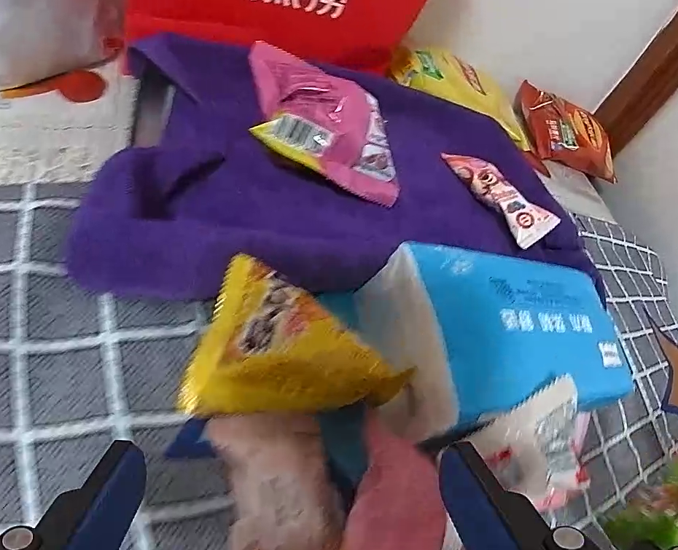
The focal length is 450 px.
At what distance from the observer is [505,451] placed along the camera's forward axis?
0.170 meters

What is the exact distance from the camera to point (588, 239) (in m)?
0.429

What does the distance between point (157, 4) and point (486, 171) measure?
29.0cm

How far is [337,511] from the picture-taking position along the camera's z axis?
0.163m

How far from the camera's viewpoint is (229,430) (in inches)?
6.38

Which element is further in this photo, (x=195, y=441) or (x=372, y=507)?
(x=195, y=441)

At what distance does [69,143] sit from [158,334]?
5.87 inches

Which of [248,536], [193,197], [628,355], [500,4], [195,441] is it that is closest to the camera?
[248,536]

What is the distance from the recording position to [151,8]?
271 mm

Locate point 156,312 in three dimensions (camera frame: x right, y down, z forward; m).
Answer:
(-0.082, 0.016, 0.191)

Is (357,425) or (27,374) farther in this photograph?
(357,425)

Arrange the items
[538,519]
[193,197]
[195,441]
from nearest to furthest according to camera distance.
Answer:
1. [538,519]
2. [195,441]
3. [193,197]

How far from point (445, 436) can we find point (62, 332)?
0.170 m

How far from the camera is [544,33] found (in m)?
0.493

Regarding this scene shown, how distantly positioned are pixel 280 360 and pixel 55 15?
286mm

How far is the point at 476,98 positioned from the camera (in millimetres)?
438

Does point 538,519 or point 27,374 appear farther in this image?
point 27,374

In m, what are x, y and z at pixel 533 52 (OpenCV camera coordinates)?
(0.269, -0.308, 0.519)

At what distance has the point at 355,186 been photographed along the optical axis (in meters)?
0.278

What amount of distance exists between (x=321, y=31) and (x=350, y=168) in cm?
14.5

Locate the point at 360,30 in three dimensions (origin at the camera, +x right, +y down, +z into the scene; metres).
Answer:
(0.022, -0.203, 0.333)

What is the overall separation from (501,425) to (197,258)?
0.147m

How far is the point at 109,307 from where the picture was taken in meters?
0.183
